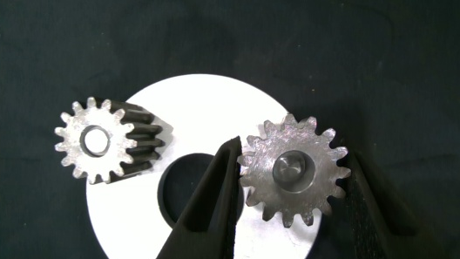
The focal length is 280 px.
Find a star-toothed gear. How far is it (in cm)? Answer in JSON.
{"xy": [292, 173], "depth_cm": 10.6}
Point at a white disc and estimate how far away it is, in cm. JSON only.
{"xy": [216, 109], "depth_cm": 15.7}
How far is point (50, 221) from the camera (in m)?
0.18
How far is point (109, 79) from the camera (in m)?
0.17
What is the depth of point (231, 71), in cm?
16.2
